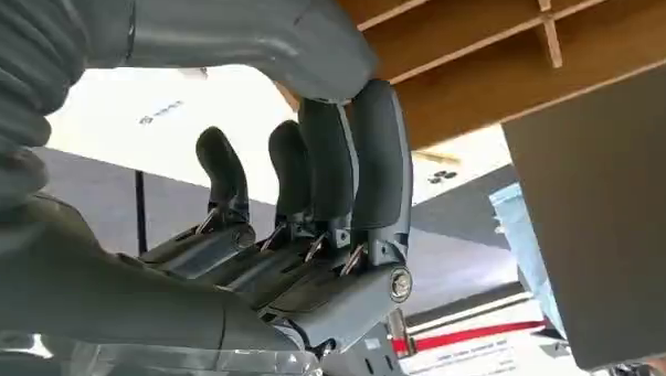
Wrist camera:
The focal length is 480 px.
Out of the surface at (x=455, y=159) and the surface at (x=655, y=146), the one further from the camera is the surface at (x=455, y=159).
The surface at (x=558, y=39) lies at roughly 17.8 cm from the camera.
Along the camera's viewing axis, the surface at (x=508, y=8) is 16.1 cm out.
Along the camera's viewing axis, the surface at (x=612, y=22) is 17.3 cm out.
